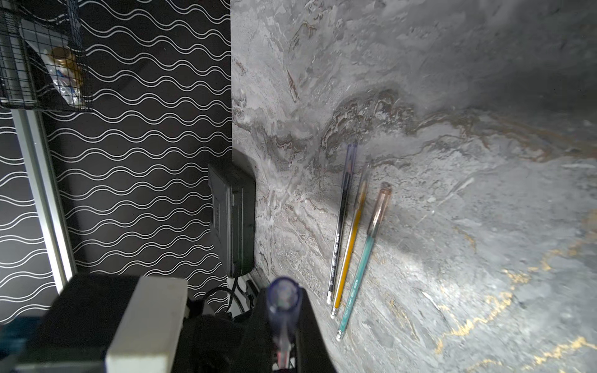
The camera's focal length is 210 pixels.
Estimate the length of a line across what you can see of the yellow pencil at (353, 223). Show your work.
True span ≈ 19.7 cm
Opposite edges: (331, 318), (369, 161)
Span in the image = √((369 - 331)² + (318 - 161)²) = 162 px
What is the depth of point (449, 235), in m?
0.159
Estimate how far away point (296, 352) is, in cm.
7.1
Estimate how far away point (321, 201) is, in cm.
28.1
